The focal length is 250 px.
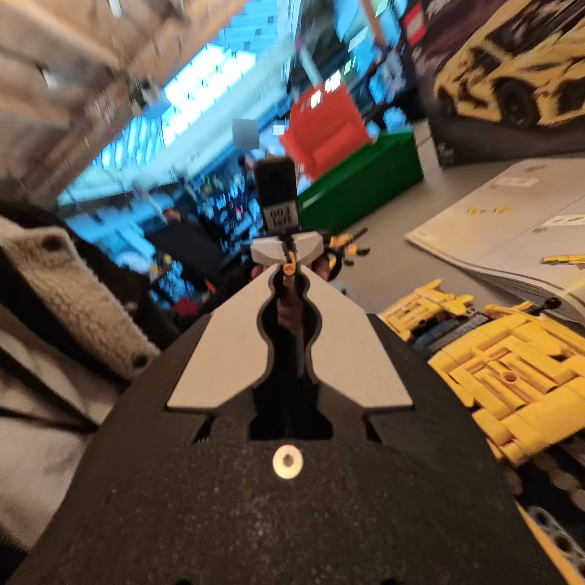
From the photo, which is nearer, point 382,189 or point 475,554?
point 475,554

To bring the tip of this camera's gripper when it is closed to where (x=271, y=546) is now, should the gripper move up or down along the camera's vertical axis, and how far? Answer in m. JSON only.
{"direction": "down", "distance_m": 0.056}

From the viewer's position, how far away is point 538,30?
0.900 ft

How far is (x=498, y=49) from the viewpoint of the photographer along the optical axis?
1.034 ft

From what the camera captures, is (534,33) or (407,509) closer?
(407,509)

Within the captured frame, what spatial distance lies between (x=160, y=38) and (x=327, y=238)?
569.9 cm

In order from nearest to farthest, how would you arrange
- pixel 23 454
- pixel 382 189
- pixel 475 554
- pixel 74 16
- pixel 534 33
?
1. pixel 475 554
2. pixel 23 454
3. pixel 534 33
4. pixel 382 189
5. pixel 74 16

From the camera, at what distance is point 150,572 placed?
3.7 centimetres

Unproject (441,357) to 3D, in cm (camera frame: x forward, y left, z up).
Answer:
(15.2, -9.2, -4.1)

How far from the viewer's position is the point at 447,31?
35.4cm

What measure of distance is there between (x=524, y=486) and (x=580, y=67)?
16.36 inches

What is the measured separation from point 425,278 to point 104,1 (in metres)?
5.13

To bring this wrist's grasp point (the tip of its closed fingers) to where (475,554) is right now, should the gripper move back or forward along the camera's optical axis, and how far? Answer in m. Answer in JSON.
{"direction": "back", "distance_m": 0.114}

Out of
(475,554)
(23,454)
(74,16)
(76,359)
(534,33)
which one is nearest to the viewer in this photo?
(475,554)

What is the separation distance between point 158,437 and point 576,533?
167 mm

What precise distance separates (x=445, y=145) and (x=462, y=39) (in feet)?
0.51

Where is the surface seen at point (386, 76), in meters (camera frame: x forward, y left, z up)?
(3.343, -1.276, 2.936)

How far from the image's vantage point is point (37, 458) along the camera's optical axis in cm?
19.8

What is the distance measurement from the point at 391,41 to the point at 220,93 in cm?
318.6

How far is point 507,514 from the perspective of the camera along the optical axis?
0.05m

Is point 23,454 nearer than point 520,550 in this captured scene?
No

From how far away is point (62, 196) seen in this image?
15.065 feet

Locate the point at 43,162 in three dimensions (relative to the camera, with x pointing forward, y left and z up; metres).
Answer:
(4.168, 4.230, 2.202)

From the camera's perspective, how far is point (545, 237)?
0.23 metres

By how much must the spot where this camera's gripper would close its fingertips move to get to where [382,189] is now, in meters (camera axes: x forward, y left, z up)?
(0.380, -0.195, 0.207)

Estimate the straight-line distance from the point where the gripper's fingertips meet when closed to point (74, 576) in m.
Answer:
0.13

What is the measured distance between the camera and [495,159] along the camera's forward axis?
40.3 cm
